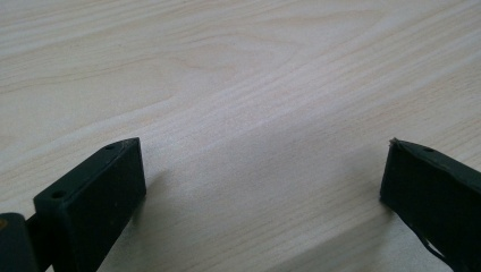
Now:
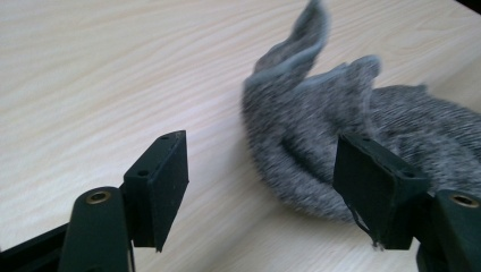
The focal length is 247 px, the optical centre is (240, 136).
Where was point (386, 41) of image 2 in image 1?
out of view
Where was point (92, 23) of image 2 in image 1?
out of view
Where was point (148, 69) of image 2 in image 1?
out of view
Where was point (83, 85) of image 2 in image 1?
out of view
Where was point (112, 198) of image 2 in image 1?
on the gripper
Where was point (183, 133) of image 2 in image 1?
on the gripper
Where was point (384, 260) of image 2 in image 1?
out of view
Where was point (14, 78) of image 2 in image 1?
out of view
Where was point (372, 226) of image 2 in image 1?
on the gripper
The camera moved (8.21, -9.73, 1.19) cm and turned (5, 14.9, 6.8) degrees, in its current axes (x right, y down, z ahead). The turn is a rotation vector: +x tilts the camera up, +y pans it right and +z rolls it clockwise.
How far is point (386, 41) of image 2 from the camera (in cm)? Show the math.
In image 1: out of view, so can't triangulate
Estimated depth ≈ 28.5 cm
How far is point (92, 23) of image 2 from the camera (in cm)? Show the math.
In image 1: out of view, so can't triangulate
Estimated depth ≈ 22.5 cm
